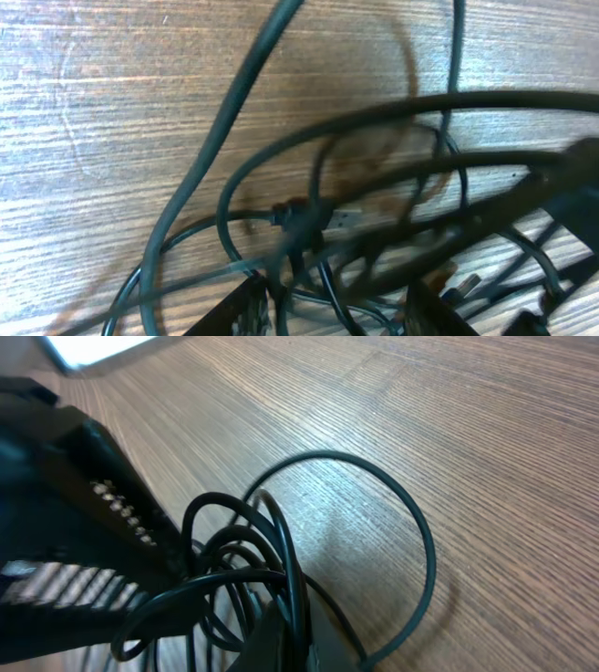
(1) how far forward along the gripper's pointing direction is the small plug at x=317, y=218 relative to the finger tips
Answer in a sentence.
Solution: Only counting the approach direction, the small plug at x=317, y=218 is forward of the fingertip plane by 5.2 centimetres.
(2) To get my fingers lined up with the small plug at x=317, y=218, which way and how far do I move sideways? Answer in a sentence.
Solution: Measured left/right from the fingertips, the small plug at x=317, y=218 sits 0.9 centimetres to the left.
